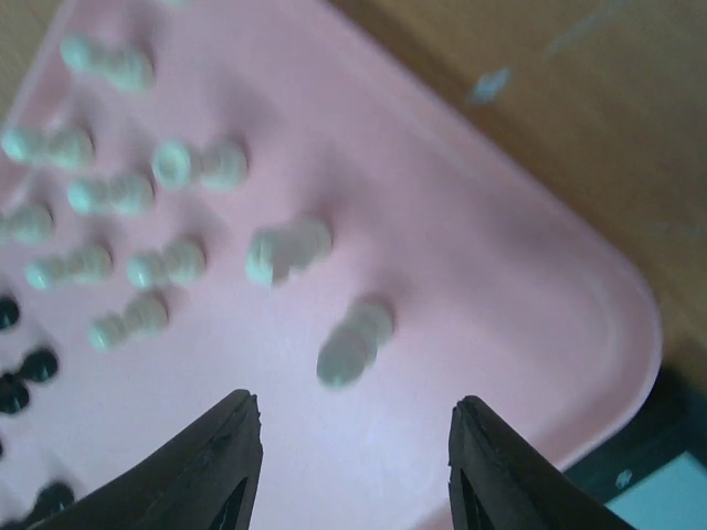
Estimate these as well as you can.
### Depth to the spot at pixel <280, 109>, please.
Around 14.4 cm

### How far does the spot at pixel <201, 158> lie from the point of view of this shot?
Around 12.8 cm

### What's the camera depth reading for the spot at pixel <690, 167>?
Around 11.7 cm

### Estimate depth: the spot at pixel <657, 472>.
Around 11.7 cm

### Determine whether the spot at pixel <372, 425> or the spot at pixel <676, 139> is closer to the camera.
The spot at pixel <676, 139>

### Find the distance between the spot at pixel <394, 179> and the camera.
Around 13.7 cm

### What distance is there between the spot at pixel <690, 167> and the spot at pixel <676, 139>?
Around 0.9 cm

